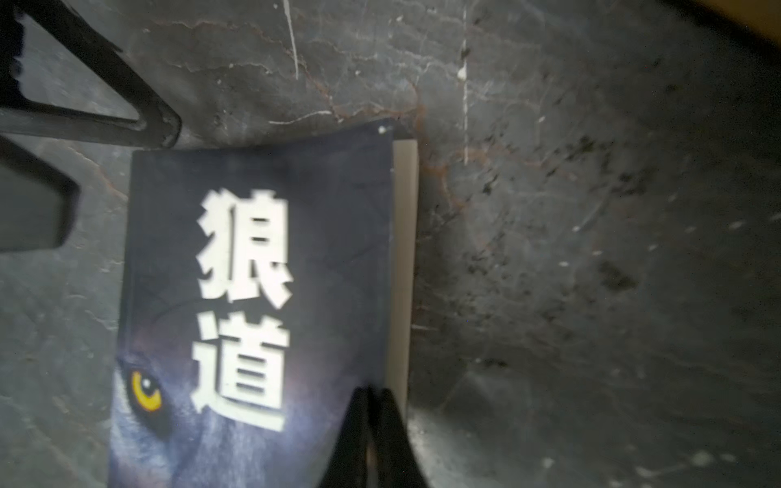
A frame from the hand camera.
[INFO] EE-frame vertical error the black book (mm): 36 up
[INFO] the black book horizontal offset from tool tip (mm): 44 left
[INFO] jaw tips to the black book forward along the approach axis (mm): 37
